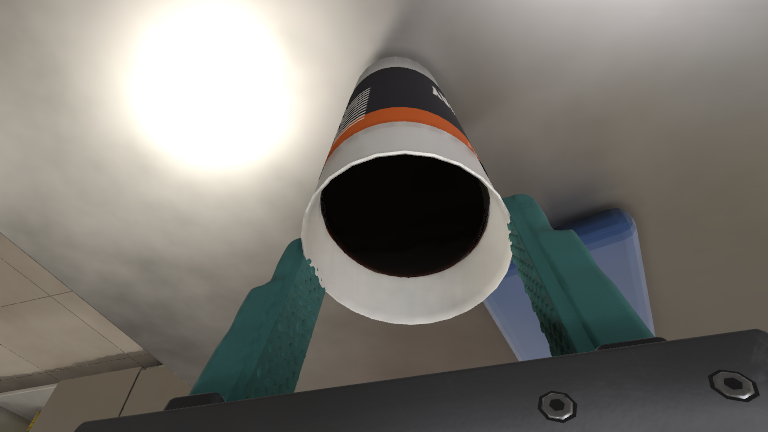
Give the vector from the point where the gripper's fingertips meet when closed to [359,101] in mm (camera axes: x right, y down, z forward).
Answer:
(-19, -54, 11)

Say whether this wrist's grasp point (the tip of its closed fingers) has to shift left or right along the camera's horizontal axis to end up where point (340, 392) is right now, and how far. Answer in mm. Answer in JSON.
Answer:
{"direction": "left", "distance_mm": 16}

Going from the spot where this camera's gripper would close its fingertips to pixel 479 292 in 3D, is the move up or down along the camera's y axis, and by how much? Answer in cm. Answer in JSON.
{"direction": "down", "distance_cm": 2.0}

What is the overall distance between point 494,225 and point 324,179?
0.066 meters

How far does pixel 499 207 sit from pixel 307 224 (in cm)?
6.3

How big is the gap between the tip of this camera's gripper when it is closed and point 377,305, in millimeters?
33

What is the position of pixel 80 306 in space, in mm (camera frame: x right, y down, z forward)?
(-1291, 385, 1759)

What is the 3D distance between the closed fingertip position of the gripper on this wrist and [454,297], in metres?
0.034

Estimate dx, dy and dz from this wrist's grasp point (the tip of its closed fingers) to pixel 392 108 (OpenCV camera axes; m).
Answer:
(-0.007, -0.046, -0.010)

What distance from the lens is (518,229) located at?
0.396 ft

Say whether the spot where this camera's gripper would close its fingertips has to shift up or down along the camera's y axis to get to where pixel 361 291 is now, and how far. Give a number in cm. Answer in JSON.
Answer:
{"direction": "down", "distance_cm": 2.1}

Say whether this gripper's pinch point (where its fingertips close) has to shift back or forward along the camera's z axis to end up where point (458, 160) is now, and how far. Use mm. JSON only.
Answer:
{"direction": "back", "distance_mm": 33}

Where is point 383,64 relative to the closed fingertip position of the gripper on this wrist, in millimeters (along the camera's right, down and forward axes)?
(-10, -80, 41)

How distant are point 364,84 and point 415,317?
101mm

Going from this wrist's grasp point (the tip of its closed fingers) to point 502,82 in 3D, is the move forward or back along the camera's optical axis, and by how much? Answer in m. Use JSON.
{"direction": "forward", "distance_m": 0.060}

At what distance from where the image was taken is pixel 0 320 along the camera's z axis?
182.0cm

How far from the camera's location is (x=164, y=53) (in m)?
0.201

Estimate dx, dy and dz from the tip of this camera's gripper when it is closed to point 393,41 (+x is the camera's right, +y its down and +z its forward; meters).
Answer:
(-0.005, -0.093, 0.046)

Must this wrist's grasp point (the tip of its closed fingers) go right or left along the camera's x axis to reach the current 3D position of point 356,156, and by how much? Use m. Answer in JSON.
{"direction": "left", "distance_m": 0.017}

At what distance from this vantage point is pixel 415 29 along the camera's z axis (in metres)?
0.195
